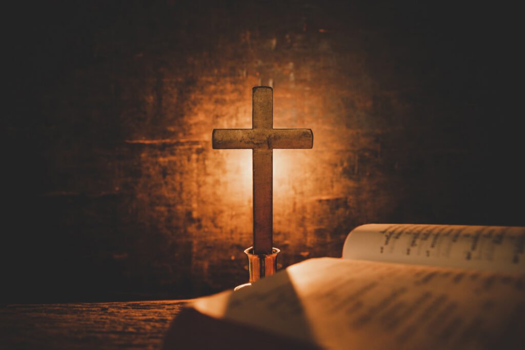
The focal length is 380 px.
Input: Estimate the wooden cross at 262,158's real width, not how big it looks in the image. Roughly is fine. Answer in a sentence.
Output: Measured across, the wooden cross at 262,158 comes to 8 centimeters.
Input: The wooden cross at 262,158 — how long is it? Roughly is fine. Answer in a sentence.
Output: The span of the wooden cross at 262,158 along its longest direction is 14 centimeters.
